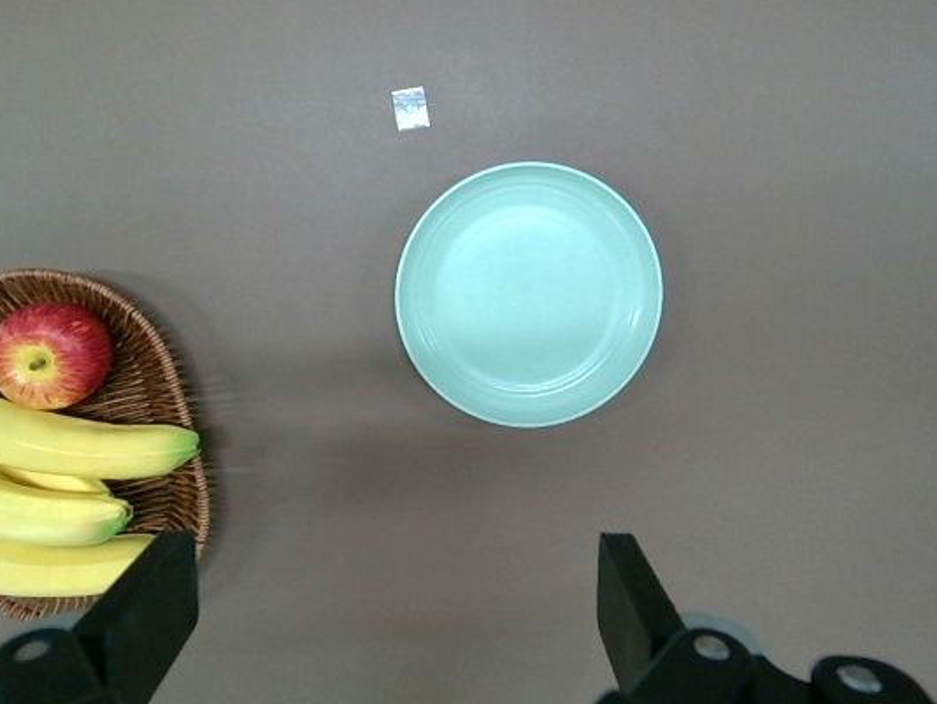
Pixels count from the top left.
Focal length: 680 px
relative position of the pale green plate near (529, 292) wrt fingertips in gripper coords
right by 7.5 cm, up by 2.9 cm and forward by 35.9 cm
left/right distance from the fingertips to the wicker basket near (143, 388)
left by 21.6 cm
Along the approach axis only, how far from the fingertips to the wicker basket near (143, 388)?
34.3 cm
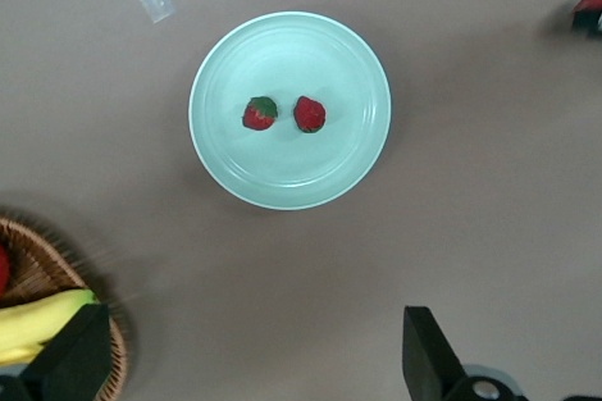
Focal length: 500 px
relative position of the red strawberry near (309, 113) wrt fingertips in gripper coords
right by 2.8 cm, up by 5.0 cm and forward by 31.0 cm
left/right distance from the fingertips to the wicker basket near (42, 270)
left by 23.9 cm
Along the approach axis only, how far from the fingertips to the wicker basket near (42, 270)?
32.4 cm
